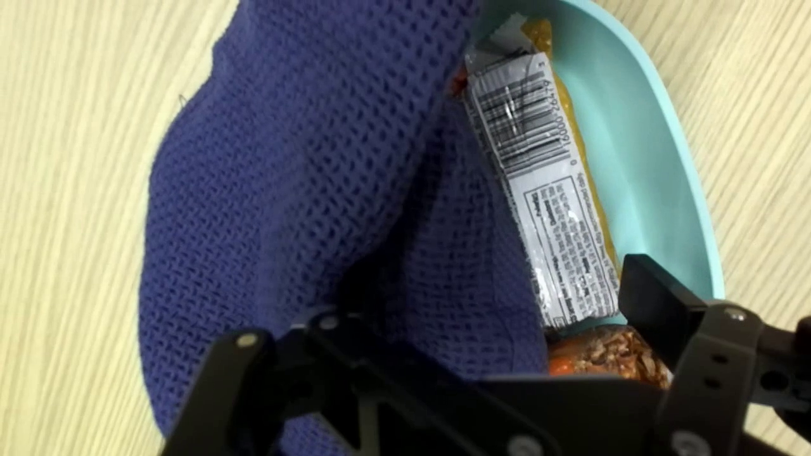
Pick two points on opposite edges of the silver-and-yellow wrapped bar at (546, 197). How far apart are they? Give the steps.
Real span: about 11.3 cm
Edge pixels: (498, 28), (582, 321)
Span in the image = sqrt((582 - 498)^2 + (321 - 28)^2) = 305 px
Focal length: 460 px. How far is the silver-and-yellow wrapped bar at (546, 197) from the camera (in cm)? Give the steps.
Depth = focal length * real span / span in the image = 460 * 11.3 / 305 = 17.0 cm
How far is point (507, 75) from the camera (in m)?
0.161
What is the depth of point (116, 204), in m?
0.230
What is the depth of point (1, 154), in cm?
23.5
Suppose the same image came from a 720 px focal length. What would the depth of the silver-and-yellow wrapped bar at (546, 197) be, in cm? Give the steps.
Depth = focal length * real span / span in the image = 720 * 11.3 / 305 = 26.7 cm
